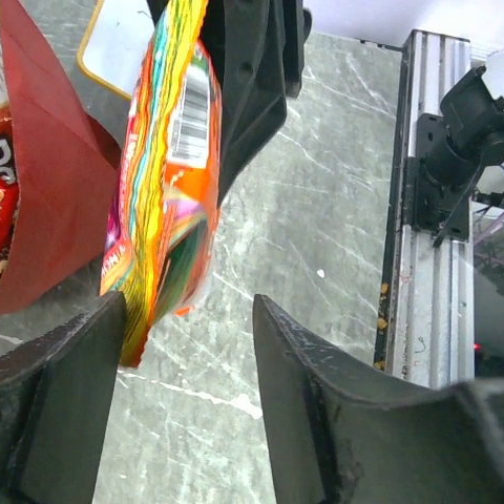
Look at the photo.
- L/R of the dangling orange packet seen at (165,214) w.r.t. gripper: Left
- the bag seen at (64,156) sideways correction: 0.109 meters left
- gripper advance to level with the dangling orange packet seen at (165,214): 0.034 meters
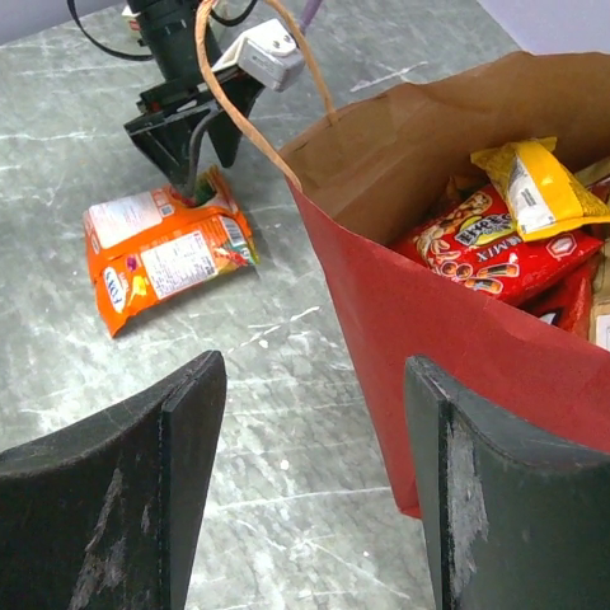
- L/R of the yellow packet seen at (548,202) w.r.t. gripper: Right
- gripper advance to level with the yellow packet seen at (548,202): 0.176 meters
